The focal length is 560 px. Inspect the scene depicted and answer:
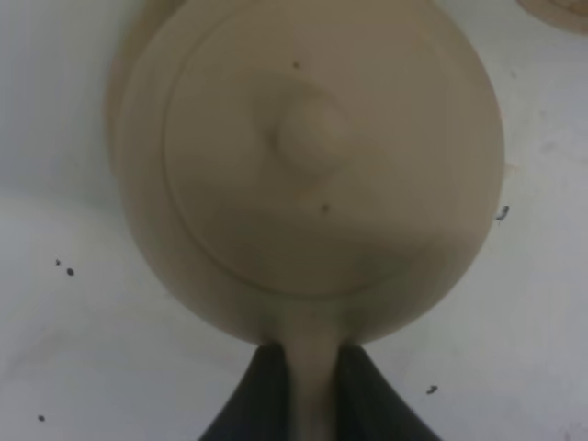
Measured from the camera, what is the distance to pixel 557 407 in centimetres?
20.6

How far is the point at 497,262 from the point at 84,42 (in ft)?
0.475

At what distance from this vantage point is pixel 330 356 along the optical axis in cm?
11.1

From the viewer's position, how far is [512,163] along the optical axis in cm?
17.0

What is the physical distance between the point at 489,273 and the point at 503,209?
0.076 feet

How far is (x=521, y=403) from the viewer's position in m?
0.207

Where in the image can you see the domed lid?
[312, 165]

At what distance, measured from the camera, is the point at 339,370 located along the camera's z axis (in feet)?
0.350

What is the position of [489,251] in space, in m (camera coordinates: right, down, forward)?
(0.063, 0.008, 0.183)

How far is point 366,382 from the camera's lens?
0.328 feet

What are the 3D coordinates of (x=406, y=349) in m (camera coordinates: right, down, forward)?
(0.039, 0.044, 0.201)

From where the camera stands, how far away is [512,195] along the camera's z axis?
17.5 centimetres

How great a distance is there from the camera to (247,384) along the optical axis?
101mm
